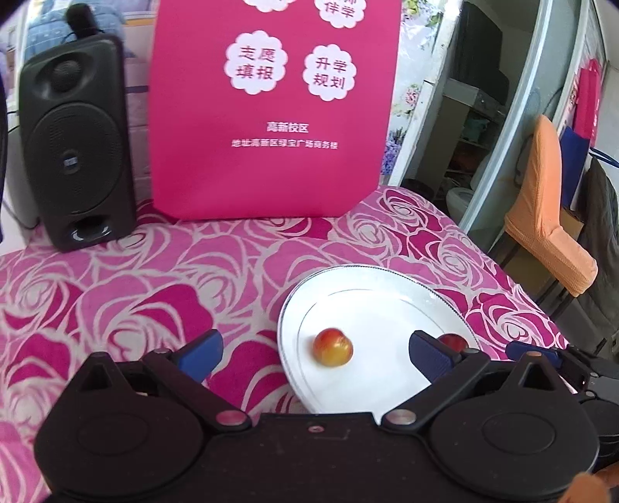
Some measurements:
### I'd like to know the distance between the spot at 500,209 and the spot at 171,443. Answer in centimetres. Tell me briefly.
Close to 127.1 cm.

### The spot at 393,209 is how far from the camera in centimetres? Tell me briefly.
Estimated at 46.8 cm.

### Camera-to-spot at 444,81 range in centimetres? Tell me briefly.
158.5 cm from the camera.

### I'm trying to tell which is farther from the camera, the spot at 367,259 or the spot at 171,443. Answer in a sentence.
I'd go with the spot at 367,259.

